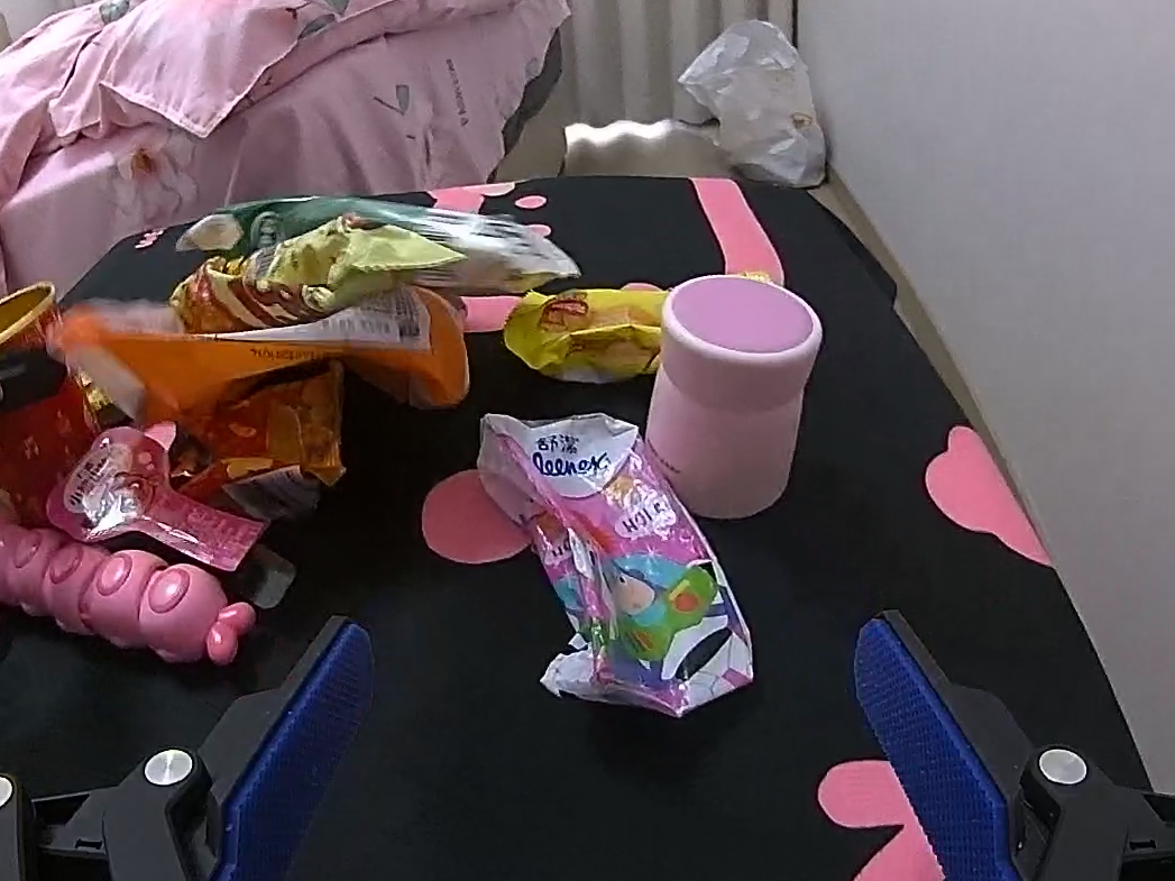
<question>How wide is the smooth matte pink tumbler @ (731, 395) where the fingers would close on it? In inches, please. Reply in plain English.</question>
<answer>The smooth matte pink tumbler @ (731, 395) has a width of 1.8 in.</answer>
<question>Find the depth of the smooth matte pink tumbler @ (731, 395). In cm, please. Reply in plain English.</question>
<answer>Relative to the camera, the smooth matte pink tumbler @ (731, 395) sits at a depth of 20.1 cm.</answer>
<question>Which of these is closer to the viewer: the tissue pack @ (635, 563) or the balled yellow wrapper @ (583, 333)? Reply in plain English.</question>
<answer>The tissue pack @ (635, 563) and the balled yellow wrapper @ (583, 333) differ in depth, and the closer of them is the tissue pack.</answer>
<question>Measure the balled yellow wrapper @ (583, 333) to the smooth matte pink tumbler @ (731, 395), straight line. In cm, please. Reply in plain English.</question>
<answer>The estimated distance from the smooth matte pink tumbler @ (731, 395) to the balled yellow wrapper @ (583, 333) is 8.7 cm.</answer>
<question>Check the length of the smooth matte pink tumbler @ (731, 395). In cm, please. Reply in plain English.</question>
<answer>In real life, the smooth matte pink tumbler @ (731, 395) is about 8.0 cm long.</answer>
